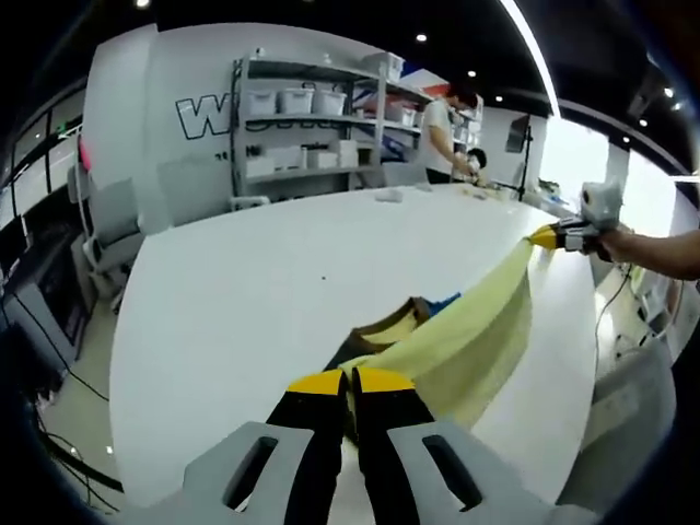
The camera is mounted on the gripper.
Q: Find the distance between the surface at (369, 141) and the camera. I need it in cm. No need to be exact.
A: 300 cm
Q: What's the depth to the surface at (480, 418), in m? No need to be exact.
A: 0.22 m
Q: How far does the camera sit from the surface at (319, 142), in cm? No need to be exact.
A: 262 cm
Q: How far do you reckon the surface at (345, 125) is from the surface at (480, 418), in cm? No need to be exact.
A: 319 cm
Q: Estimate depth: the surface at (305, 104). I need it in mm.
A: 1718 mm
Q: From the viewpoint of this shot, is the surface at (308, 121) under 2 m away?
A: No
